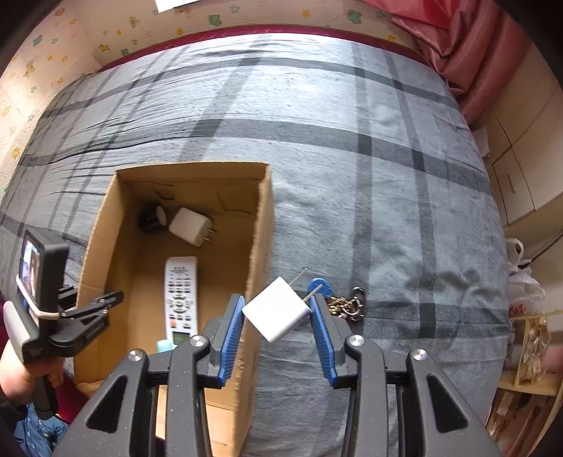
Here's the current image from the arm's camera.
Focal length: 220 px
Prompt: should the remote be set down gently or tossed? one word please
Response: gently

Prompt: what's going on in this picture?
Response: a gripper with blue-lined fingers is holding a white plug with prongs over a grey plaid bed, beside an open cardboard box with a few things in it.

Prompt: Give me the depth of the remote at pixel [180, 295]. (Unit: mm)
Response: Around 256 millimetres.

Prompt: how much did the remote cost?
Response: i can't tell the price of the remote from a photo.

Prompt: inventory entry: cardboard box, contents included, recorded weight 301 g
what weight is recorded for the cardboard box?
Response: 301 g

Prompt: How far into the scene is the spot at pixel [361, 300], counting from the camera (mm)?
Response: Around 270 millimetres.

